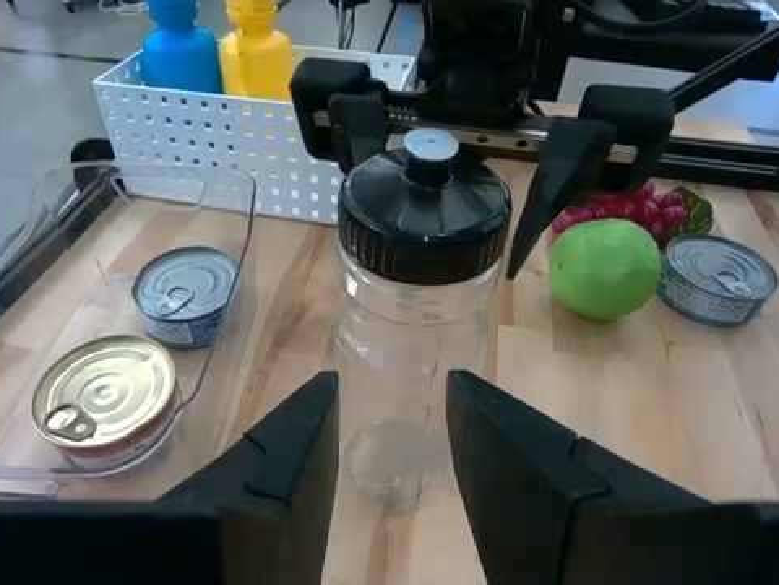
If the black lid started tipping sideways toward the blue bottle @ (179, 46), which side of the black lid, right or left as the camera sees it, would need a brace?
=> left
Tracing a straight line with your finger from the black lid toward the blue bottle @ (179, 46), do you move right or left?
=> left
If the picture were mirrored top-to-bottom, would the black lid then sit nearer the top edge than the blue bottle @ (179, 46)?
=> yes
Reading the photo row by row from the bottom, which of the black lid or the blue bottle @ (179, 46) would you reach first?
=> the black lid
